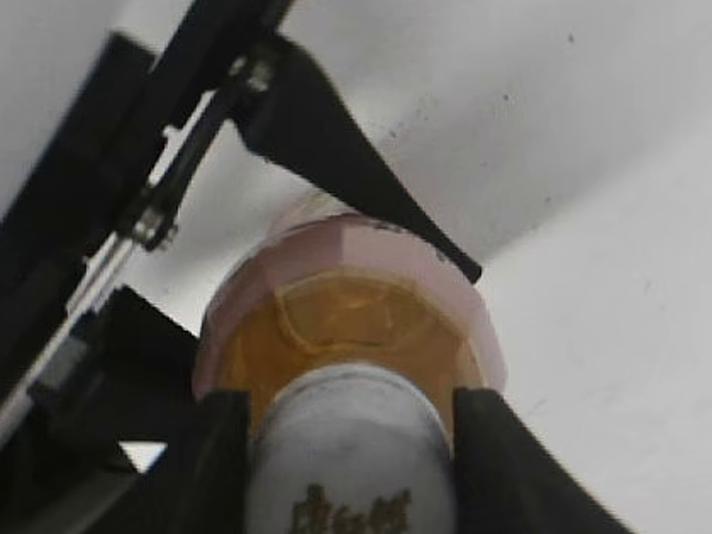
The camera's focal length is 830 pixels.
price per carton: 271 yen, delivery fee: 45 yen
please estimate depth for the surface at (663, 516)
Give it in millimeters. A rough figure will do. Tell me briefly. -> Around 346 mm.
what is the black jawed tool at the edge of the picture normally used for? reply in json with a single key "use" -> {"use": "gripping and picking up objects"}
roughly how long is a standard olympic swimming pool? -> an olympic swimming pool is 50 metres long.
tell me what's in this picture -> a black robot gripper is around a container with a whitish top and amber-coloured contents, over a pale surface.
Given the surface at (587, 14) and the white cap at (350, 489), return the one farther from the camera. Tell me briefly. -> I'd go with the surface at (587, 14).
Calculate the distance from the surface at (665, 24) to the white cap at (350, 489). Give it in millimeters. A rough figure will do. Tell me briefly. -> Around 265 mm, point to point.
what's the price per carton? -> 271 yen
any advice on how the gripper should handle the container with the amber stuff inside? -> grip it gently but firmly around the sides and keep it upright in case it spills.
